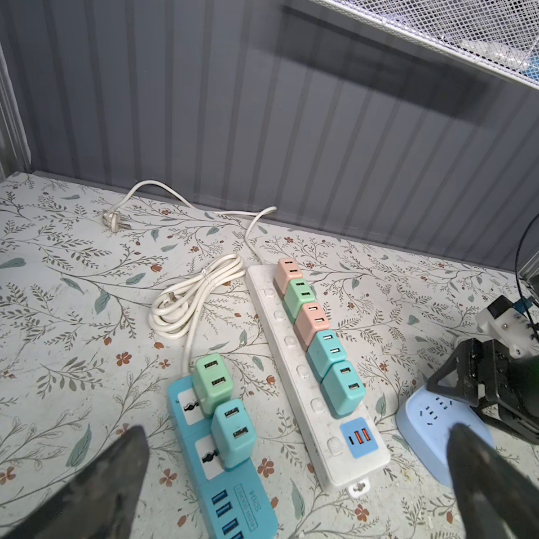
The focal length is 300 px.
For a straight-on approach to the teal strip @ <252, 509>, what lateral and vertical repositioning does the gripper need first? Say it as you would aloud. Four centimetres left, twenty centimetres down
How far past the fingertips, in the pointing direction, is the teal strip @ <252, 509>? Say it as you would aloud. Eight centimetres
